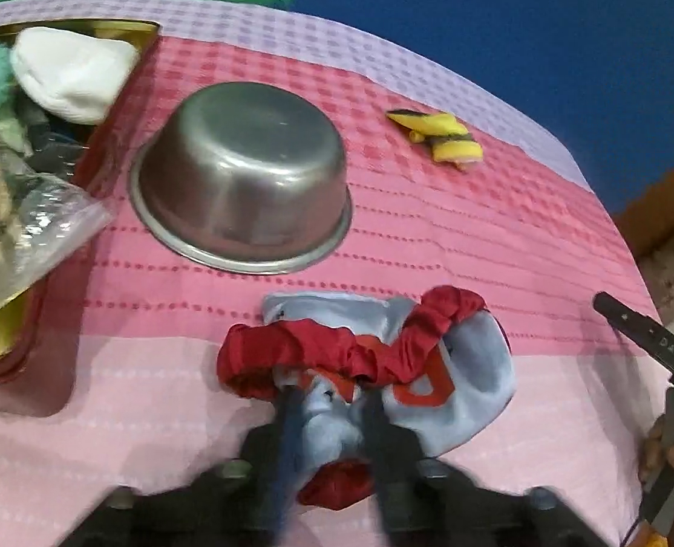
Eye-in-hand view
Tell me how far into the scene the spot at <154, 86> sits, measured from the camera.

22.7 cm.

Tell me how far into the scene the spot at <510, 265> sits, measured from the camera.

27.6 cm.

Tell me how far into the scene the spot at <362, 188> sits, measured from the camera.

24.6 cm.

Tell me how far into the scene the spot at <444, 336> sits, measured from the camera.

12.7 cm.

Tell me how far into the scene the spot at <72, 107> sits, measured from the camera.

13.9 cm.

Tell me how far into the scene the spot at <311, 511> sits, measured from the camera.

12.1 cm.

